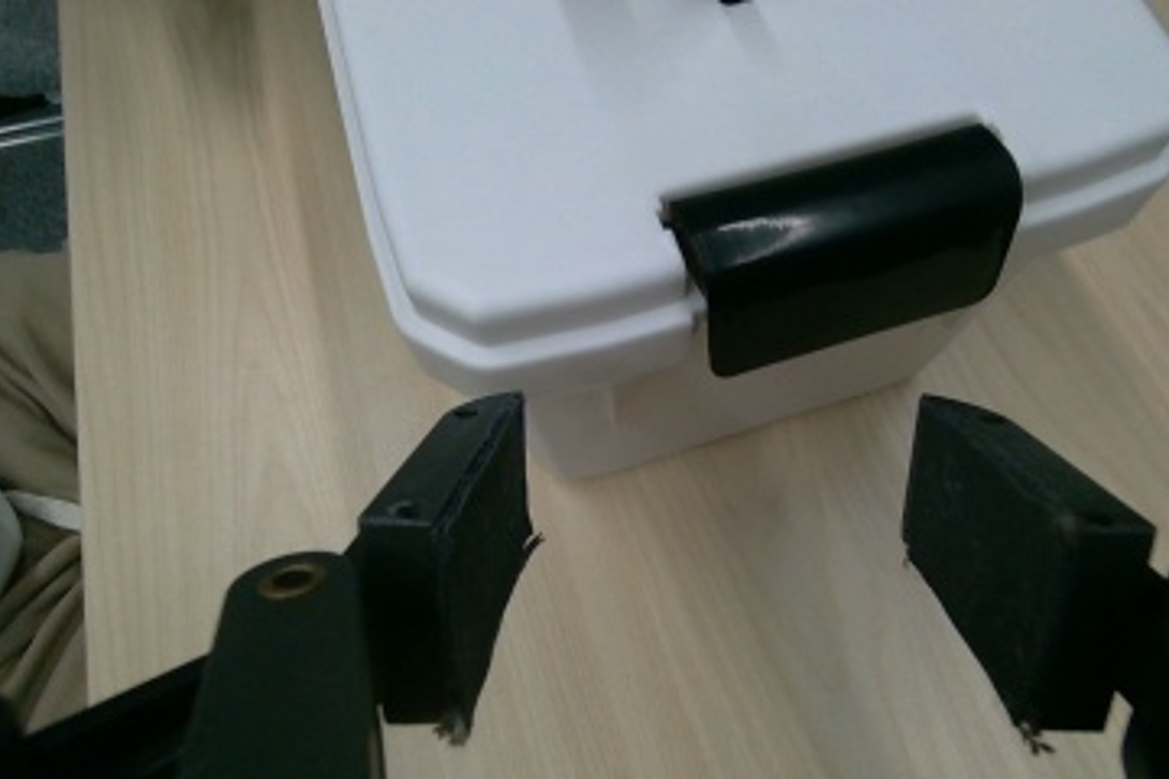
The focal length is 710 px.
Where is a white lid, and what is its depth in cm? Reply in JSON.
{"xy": [540, 111], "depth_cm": 14.5}
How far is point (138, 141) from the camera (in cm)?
32.2
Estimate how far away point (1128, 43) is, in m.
0.154
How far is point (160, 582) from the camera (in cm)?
25.1
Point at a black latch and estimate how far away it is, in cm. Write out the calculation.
Pixel: (852, 248)
Opposite edges: (701, 288), (1022, 192)
Apparent size = √((1022 − 701)² + (288 − 192)²) = 335 px
True size ≈ 6.7 cm
Depth = focal length × true size ÷ apparent size = 710 × 6.7 ÷ 335 = 14.2 cm
